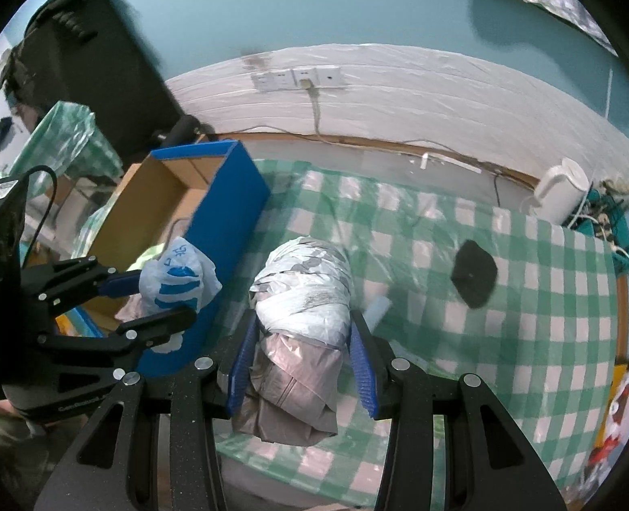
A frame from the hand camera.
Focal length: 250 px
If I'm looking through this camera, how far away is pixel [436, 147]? 30.1 inches.
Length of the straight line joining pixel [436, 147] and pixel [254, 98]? 28.4 inches.
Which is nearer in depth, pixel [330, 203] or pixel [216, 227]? Pixel [216, 227].
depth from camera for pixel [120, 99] 25.3 inches.
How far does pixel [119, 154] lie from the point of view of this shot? 30.1 inches.
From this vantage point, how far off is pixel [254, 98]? 32.8 inches.
